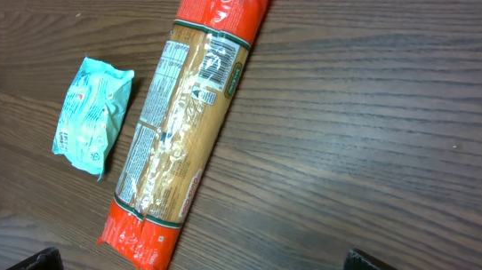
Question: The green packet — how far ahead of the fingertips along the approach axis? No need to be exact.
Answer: 24 centimeters

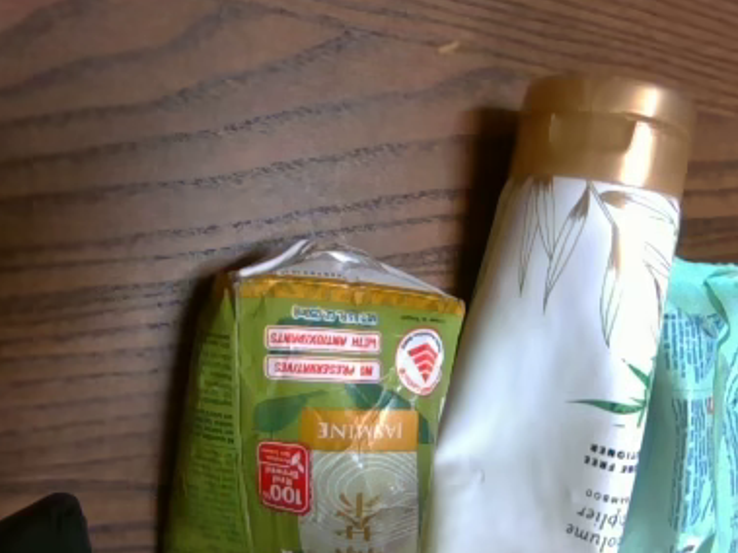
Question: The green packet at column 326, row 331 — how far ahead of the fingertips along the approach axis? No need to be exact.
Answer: 4 centimeters

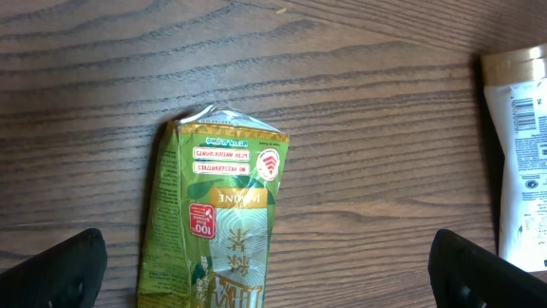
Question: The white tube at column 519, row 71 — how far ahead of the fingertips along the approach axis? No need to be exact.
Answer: 18 centimeters

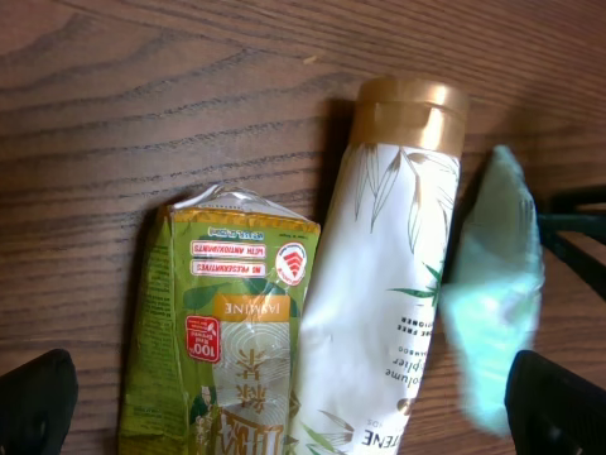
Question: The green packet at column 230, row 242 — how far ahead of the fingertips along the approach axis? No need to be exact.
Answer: 4 centimeters

